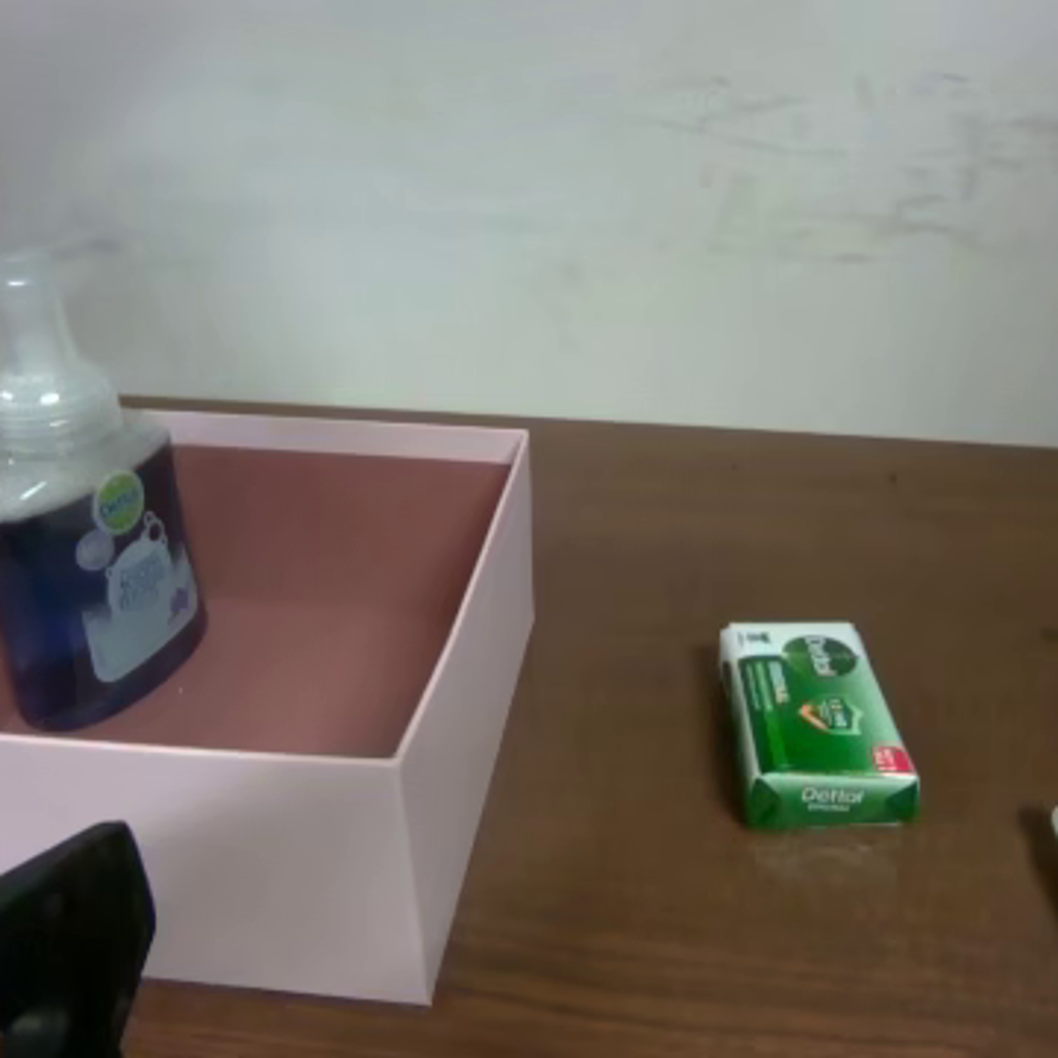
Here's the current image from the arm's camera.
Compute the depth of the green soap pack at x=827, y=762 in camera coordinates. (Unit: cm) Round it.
around 31 cm
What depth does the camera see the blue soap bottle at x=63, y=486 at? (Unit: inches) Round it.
around 13 in
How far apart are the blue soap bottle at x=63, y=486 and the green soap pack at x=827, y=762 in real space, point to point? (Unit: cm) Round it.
around 27 cm
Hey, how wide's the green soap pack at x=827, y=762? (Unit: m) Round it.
around 0.05 m
